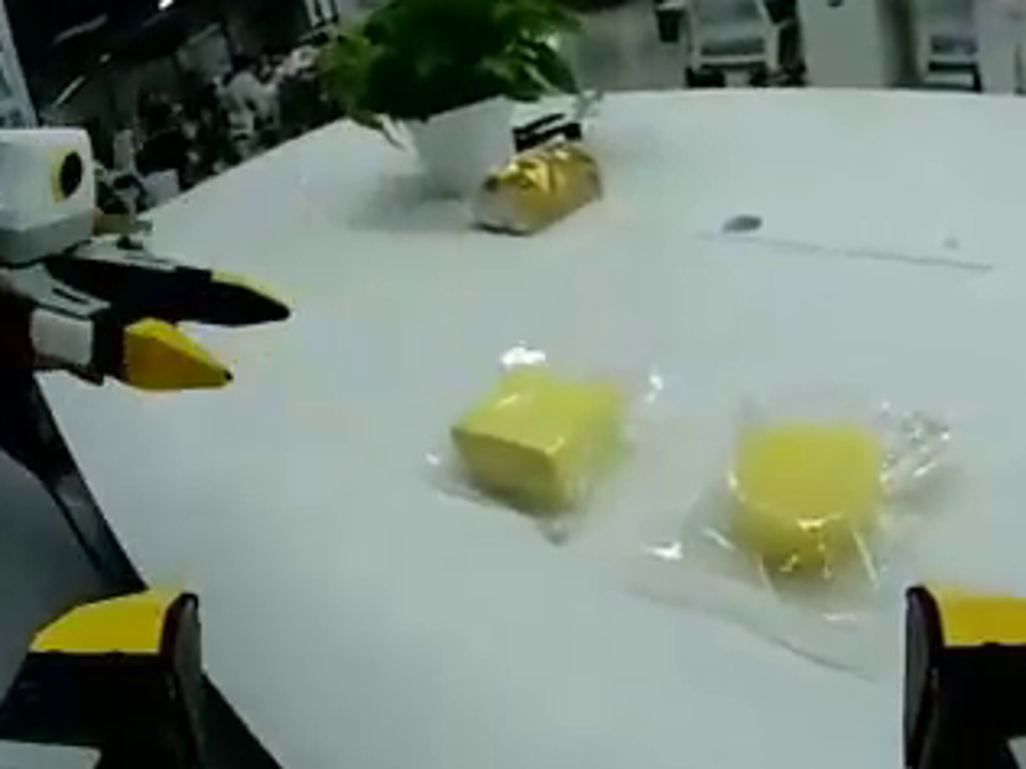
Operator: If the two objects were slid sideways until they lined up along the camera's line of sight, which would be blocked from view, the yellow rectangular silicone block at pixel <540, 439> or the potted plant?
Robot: the potted plant
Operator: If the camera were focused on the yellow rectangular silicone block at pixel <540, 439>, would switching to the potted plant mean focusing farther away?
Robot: yes
